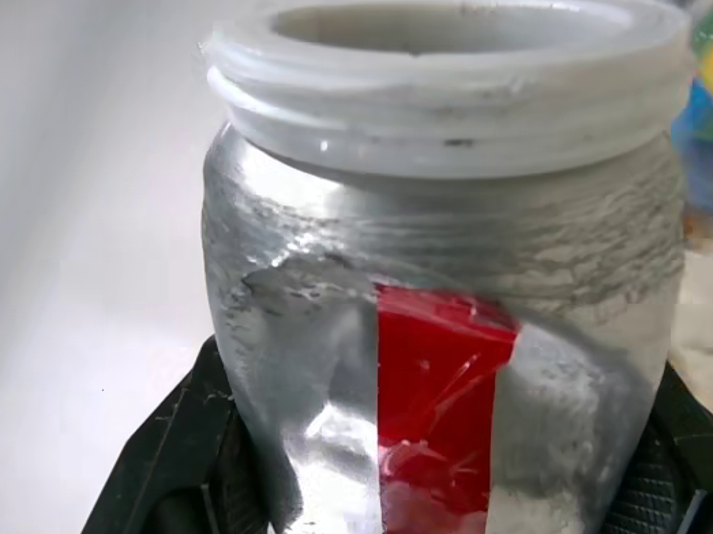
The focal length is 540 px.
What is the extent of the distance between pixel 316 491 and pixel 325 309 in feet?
0.08

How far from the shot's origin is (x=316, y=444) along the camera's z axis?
2.37 inches

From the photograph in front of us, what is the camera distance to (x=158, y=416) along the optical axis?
0.07 meters

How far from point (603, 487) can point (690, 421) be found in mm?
13

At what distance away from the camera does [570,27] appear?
6.5 cm

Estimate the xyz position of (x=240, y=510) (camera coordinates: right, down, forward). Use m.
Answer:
(-0.015, 0.031, 0.067)

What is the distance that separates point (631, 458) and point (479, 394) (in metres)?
0.03

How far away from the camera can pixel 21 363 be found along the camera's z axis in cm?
80.0

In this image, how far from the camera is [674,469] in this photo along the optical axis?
5.9 centimetres

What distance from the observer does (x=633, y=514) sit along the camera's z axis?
0.07 m

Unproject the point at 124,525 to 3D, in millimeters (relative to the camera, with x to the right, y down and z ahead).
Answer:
(-24, 27, 55)

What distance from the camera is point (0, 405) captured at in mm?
793

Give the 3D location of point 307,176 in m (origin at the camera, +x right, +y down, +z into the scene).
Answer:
(-0.005, -0.009, 0.055)

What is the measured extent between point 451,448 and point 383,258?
2.2cm

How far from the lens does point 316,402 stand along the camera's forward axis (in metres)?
0.06

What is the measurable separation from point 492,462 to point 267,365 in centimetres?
2.7

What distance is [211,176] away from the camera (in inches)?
2.42
